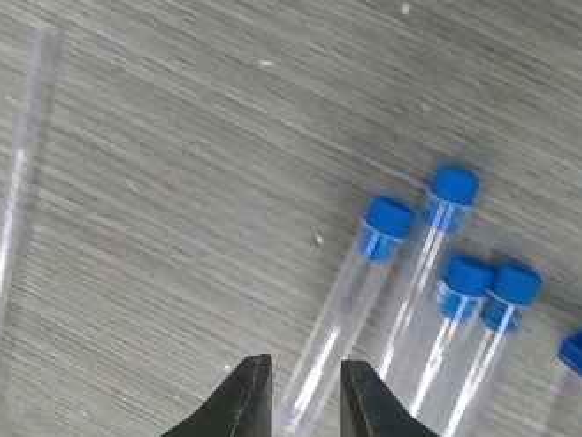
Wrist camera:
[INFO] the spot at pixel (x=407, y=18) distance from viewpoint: 201 millimetres
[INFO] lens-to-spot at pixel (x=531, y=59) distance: 196 millimetres
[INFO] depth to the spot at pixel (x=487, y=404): 212 millimetres
